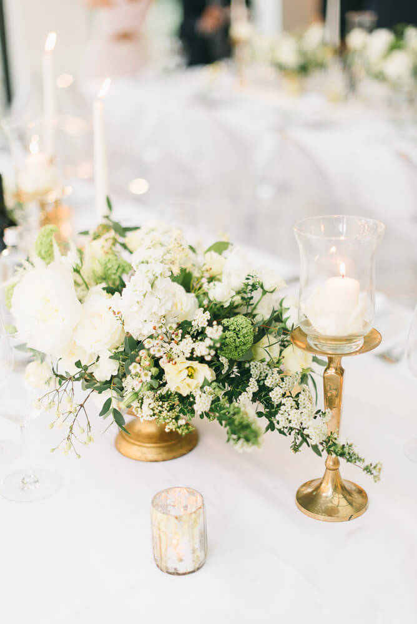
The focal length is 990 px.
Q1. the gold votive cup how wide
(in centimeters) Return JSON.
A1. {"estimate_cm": 5.4}

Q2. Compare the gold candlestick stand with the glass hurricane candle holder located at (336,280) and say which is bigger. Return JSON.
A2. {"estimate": "gold candlestick stand"}

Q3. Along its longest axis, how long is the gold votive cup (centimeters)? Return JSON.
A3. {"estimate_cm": 8.7}

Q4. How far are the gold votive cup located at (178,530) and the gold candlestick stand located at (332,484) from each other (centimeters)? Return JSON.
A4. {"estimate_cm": 19.6}

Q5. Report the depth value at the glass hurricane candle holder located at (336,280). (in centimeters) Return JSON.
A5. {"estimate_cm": 100.6}

